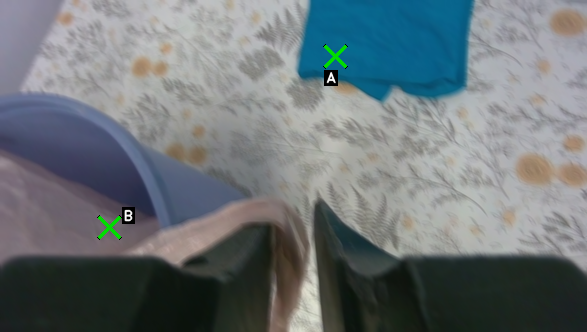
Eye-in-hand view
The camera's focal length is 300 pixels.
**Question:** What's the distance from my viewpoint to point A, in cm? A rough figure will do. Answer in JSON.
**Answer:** {"estimate_cm": 43}

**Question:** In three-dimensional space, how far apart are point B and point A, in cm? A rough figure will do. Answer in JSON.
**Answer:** {"estimate_cm": 35}

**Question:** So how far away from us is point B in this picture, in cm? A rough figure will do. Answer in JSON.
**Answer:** {"estimate_cm": 25}

